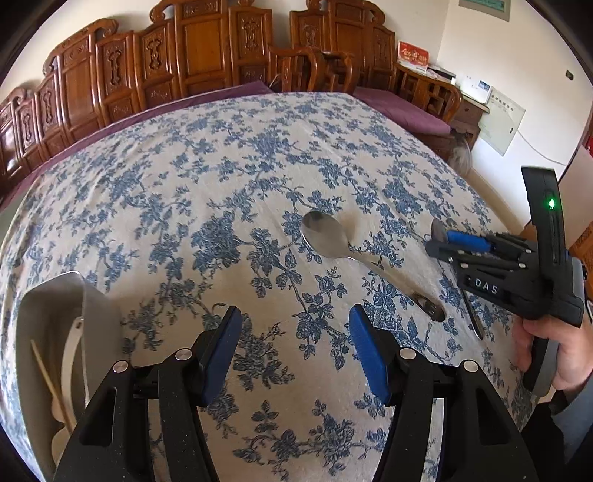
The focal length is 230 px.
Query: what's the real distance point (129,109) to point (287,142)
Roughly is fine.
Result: About 107cm apart.
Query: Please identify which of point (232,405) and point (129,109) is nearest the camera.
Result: Pretty sure it's point (232,405).
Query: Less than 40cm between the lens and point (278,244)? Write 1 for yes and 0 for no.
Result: 1
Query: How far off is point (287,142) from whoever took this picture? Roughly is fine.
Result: 32cm or so.
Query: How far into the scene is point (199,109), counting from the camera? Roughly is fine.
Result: The depth is 42cm.
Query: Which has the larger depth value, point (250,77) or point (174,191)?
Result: Point (250,77) is farther.
